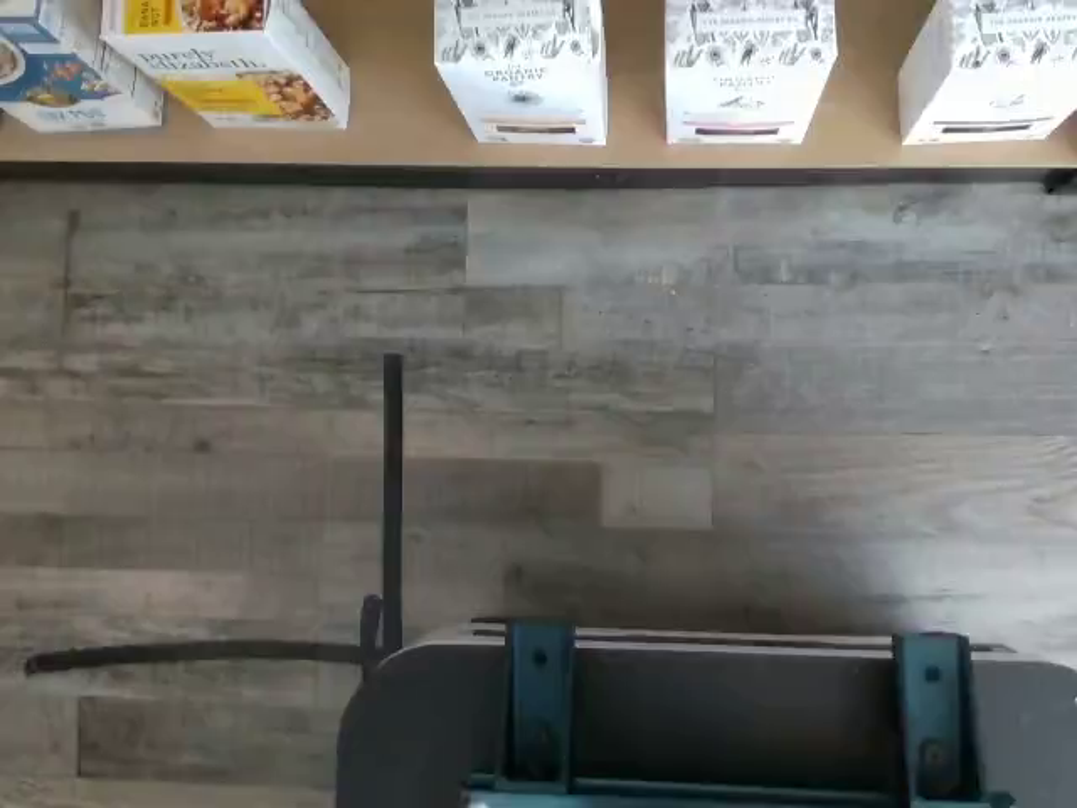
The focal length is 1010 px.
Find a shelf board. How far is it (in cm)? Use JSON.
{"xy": [406, 118], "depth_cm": 95.0}
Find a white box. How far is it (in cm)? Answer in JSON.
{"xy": [522, 63], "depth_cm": 75.9}
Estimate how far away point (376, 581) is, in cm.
99.9
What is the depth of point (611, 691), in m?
0.640
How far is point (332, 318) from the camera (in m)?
1.021
